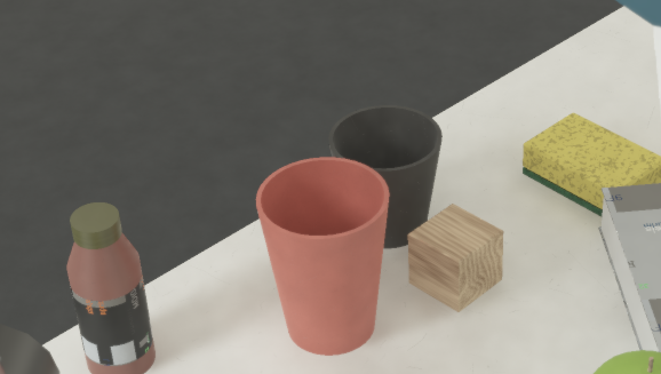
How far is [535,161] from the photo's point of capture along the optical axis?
108.8cm

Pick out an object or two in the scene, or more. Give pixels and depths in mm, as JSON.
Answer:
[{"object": "bottle", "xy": [109, 295], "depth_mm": 907}, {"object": "sponge", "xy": [588, 161], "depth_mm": 1066}, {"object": "cup", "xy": [332, 265], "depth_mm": 903}]

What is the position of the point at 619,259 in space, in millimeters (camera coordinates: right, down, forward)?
(195, 49, 998)

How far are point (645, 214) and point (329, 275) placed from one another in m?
0.238

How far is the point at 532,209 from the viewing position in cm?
107.2

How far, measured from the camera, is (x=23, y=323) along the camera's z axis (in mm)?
2132

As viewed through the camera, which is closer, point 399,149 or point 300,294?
point 300,294

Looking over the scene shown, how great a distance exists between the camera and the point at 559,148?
1.082 metres

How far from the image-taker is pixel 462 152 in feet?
3.715

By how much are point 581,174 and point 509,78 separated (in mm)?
177

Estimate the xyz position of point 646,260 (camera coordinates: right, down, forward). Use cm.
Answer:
(20.7, 4.8, 96.6)

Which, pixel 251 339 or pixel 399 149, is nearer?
pixel 251 339

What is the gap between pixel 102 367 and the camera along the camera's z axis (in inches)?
37.23

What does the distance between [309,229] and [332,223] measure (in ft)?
0.051

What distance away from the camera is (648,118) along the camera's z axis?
115.6 centimetres

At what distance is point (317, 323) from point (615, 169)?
0.262 m

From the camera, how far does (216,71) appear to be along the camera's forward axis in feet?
8.672
